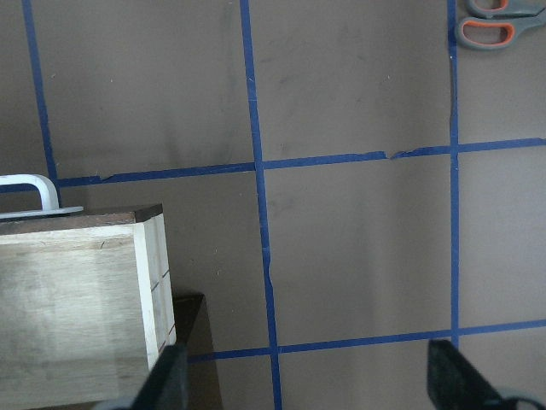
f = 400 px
How far from the camera would you say the spot at [383, 247] is? Roughly is fine.

498 mm

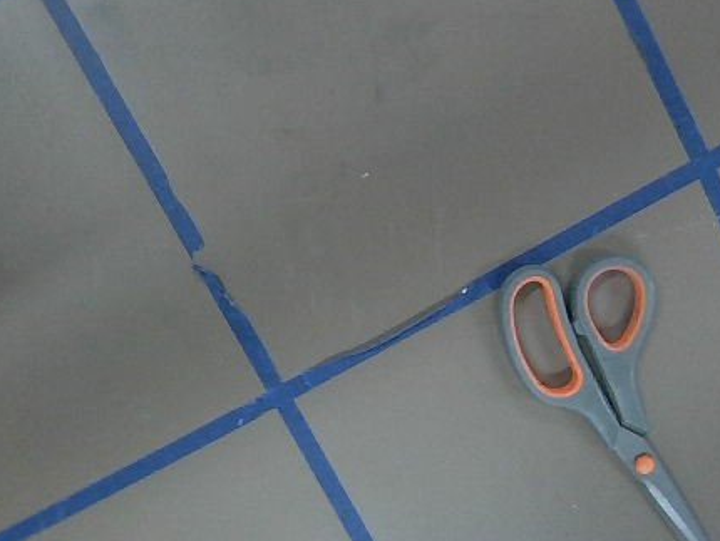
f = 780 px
How far from the camera would you say the spot at [220, 263] is? Roughly is fine.

385 mm

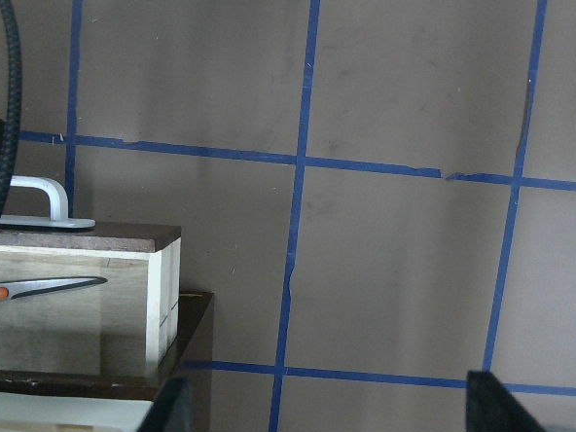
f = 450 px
How far from the camera would you say the spot at [2, 250] is? Roughly is fine.

366 mm

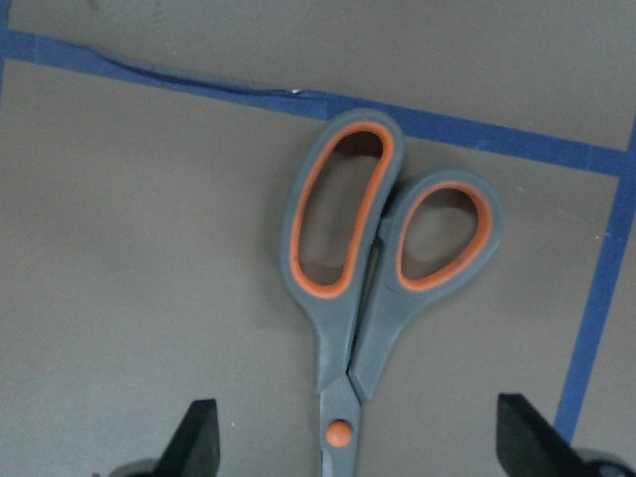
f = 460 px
How far from the camera would you say the spot at [173, 210] is? Roughly is fine.

170 mm

